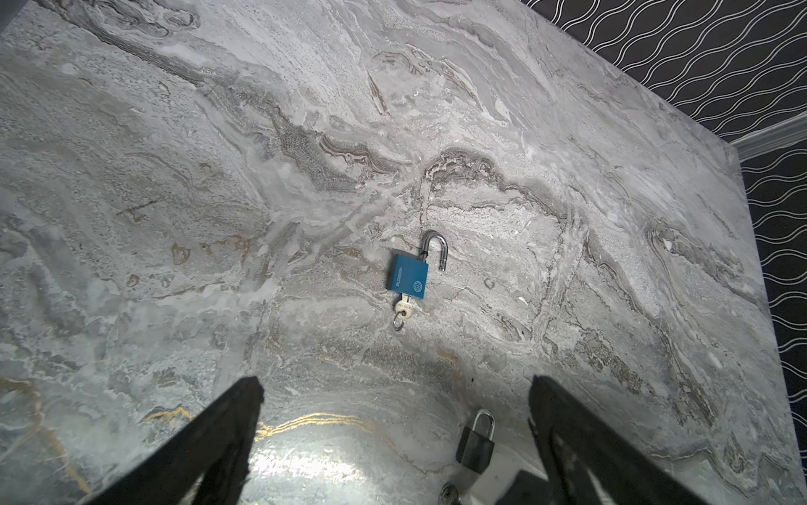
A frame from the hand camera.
If this picture were rotated 90 degrees clockwise, which of the black padlock located at (475, 451) or the blue square-bodied padlock located at (410, 270) would be further left? Format: JSON

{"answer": "the black padlock"}

Scanning upward from the bottom edge of the image, which of the blue square-bodied padlock located at (410, 270) or the black padlock located at (475, 451) do you hit first? Format: JSON

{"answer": "the black padlock"}

